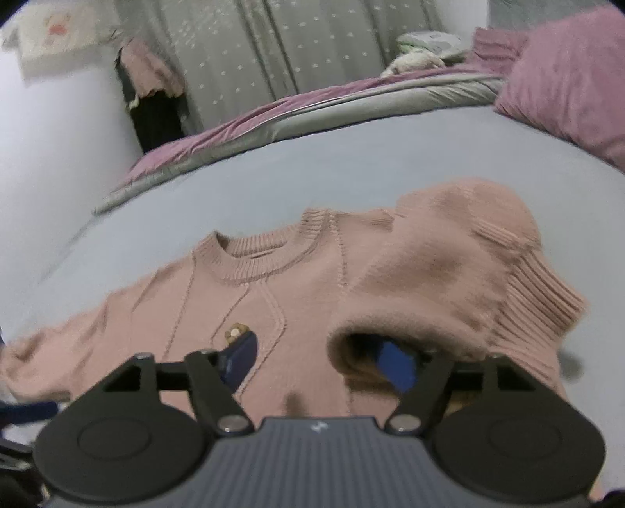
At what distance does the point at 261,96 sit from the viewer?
6.428 ft

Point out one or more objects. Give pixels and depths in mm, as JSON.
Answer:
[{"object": "folded sleeve", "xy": [441, 274], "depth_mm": 124}]

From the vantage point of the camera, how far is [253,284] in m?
0.298

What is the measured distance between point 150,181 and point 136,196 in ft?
0.383

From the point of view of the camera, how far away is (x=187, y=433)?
0.049 m

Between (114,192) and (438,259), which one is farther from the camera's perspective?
(114,192)

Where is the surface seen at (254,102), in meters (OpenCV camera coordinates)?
(-0.503, -1.320, 1.988)

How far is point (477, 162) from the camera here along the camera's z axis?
38.6 cm

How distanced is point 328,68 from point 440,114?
158.1 cm

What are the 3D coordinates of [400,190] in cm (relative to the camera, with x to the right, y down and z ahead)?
(11.3, -10.8, 38.2)

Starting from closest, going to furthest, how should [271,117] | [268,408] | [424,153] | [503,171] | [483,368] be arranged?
[483,368], [268,408], [503,171], [424,153], [271,117]

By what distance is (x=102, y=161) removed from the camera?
168.1 cm

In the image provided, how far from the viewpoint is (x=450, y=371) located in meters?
0.078

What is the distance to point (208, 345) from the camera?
0.246 metres

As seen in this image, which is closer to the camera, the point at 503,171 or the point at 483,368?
the point at 483,368

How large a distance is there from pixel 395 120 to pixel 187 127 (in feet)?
7.162

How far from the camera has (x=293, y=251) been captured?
0.314 metres

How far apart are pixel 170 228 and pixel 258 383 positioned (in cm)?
49.1
